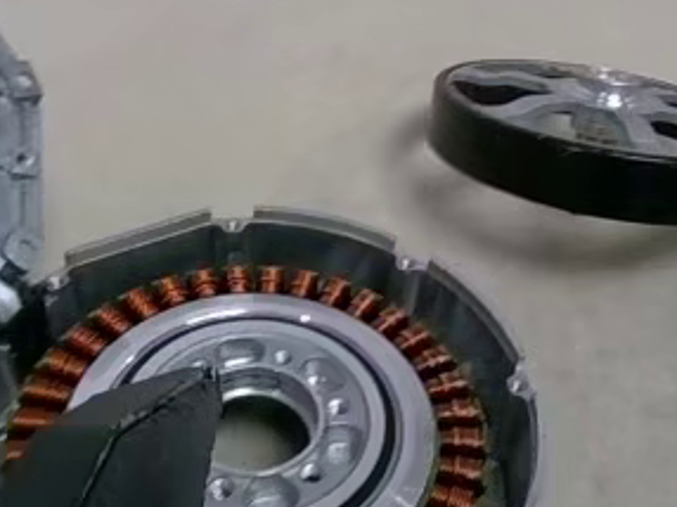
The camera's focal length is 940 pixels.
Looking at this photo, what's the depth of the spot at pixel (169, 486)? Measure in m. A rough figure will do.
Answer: 0.09
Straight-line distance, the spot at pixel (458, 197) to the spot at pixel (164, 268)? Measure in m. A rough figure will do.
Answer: 0.09
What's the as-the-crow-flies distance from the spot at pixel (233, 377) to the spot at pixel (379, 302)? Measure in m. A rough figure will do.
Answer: 0.04
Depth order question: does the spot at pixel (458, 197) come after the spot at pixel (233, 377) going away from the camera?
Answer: yes
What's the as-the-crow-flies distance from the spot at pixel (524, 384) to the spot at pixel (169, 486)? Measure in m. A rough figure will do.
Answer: 0.09
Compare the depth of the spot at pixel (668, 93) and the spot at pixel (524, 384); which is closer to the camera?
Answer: spot at pixel (524, 384)
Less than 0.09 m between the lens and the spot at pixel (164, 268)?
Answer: no
